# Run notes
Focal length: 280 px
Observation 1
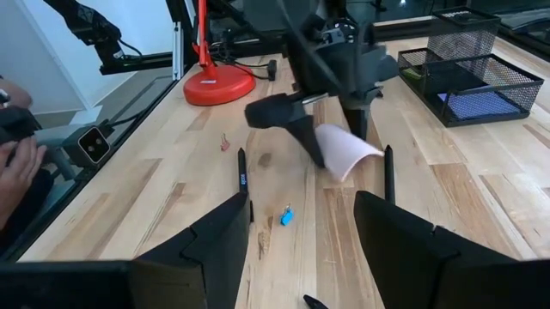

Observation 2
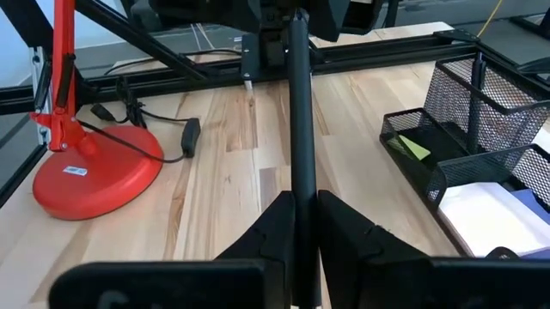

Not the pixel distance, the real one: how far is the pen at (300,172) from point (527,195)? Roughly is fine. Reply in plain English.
About 0.30 m.
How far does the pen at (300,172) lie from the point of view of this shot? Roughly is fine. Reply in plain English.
Roughly 0.10 m from the viewpoint.
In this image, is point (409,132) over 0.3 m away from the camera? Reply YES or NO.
YES
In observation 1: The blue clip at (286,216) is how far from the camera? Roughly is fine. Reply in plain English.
That's 0.29 m.
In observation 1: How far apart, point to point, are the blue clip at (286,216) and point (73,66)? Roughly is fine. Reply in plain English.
Somewhere around 2.93 m.
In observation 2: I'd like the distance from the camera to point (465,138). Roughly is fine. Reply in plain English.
Its depth is about 0.29 m.
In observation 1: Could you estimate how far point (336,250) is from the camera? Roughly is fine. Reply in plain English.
Approximately 0.26 m.
